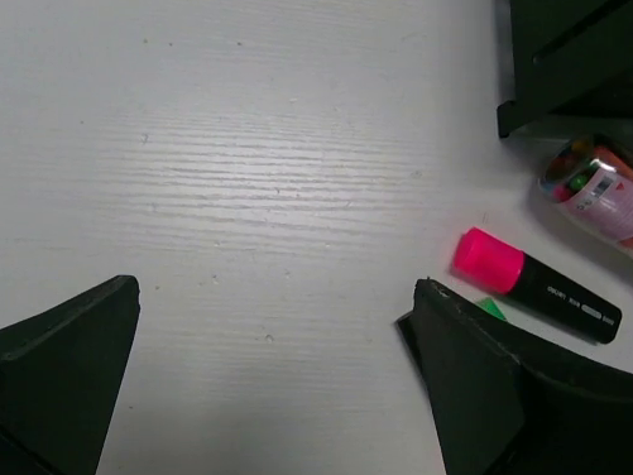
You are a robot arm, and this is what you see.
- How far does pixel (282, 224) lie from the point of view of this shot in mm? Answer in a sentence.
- Pixel (282, 224) lies at roughly 268 mm from the camera.
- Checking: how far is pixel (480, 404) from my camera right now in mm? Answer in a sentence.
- Relative to the camera, pixel (480, 404) sits at a depth of 98 mm.
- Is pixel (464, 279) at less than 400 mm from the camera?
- yep
